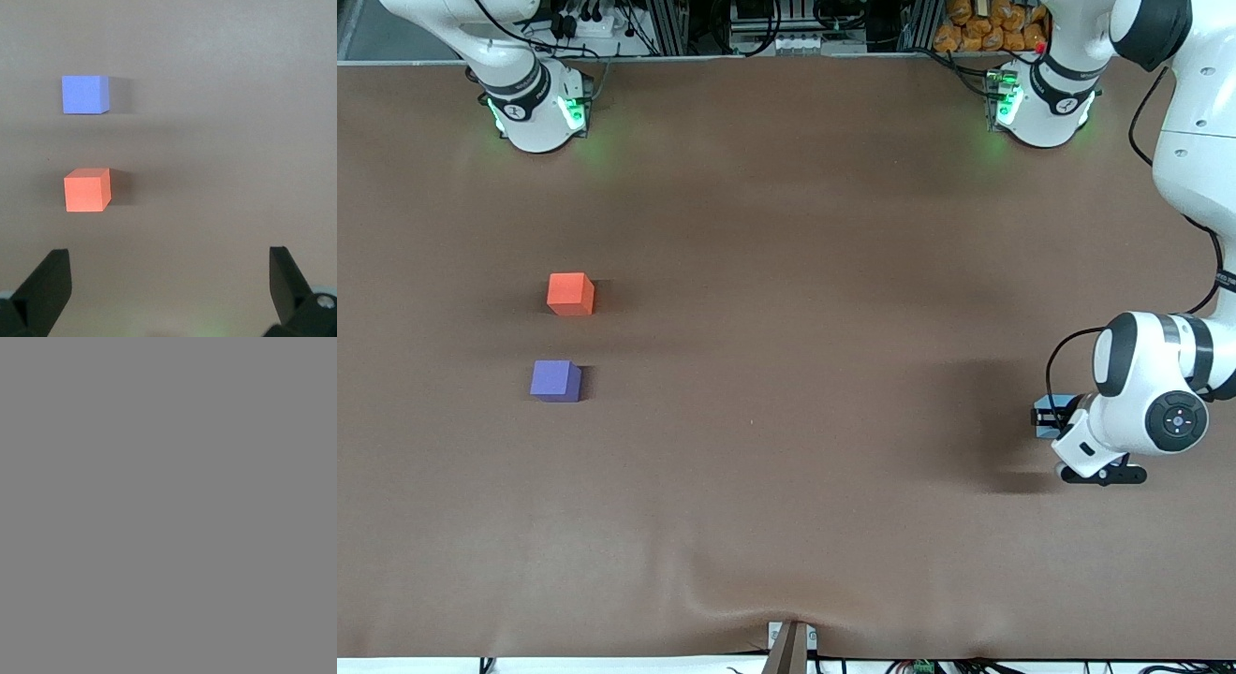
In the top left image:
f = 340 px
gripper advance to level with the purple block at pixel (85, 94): 38.2 cm
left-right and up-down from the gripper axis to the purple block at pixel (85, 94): left by 15.5 cm, then up by 7.4 cm
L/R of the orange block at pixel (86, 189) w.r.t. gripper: left
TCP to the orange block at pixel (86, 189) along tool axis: 39.3 cm
